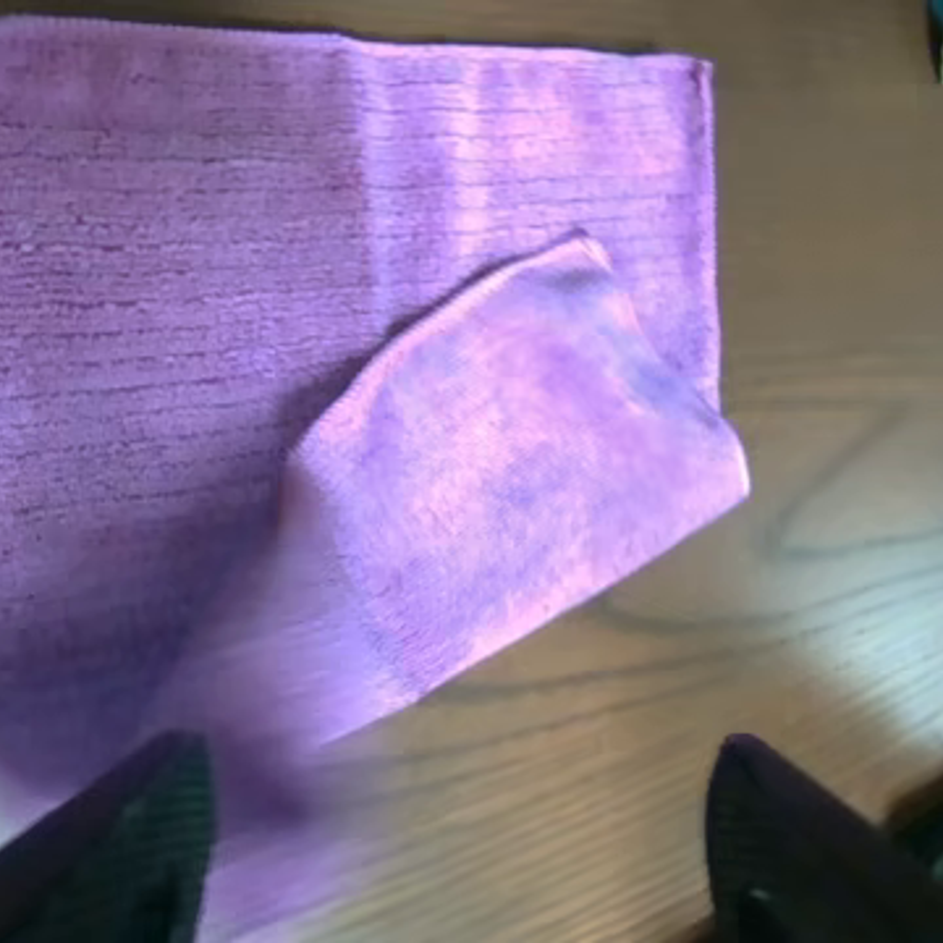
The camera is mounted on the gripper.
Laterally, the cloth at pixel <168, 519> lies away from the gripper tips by 7.8 cm to the left.
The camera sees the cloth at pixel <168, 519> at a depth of 23.8 cm.
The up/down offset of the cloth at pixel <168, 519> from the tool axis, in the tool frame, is 4.4 cm down.
